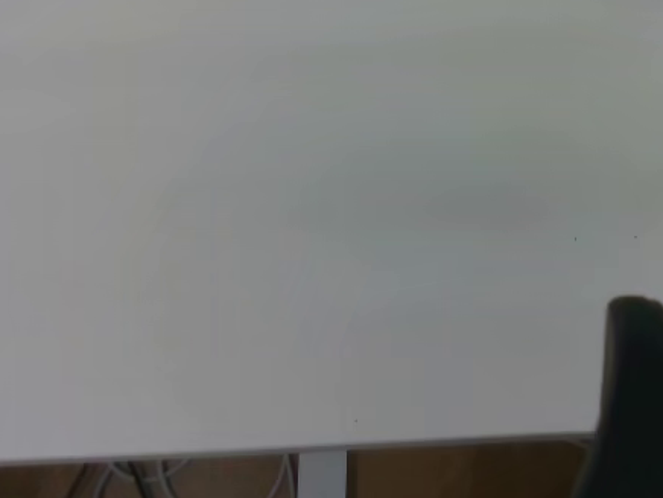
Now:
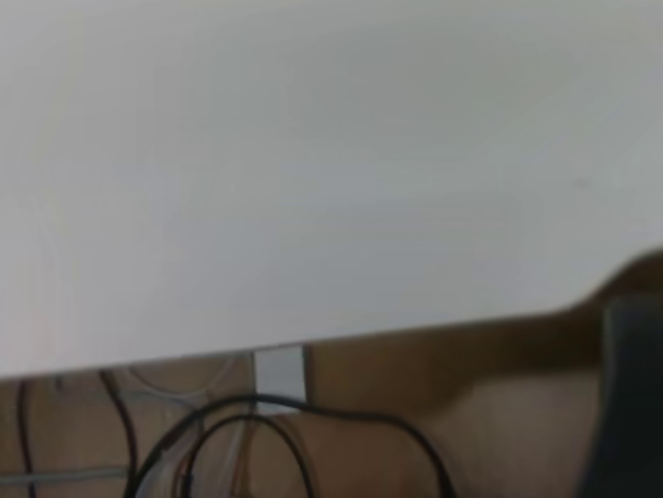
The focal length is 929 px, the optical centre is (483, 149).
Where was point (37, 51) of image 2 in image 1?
[151, 142]
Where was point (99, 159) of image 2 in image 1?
[195, 244]
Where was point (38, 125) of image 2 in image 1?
[143, 210]
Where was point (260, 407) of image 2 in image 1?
out of view
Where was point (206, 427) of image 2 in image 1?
out of view
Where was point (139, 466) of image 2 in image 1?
out of view
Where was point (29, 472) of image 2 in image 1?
out of view
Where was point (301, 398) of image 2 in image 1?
out of view
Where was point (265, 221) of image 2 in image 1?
[342, 314]
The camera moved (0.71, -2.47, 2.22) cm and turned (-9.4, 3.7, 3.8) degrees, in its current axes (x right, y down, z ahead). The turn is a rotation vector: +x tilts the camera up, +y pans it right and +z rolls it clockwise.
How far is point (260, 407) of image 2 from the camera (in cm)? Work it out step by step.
Match in image 1: out of view, so can't triangulate
Depth by eye: about 131.4 cm
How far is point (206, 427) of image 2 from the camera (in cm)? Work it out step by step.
Match in image 1: out of view, so can't triangulate
Depth by eye: about 131.2 cm
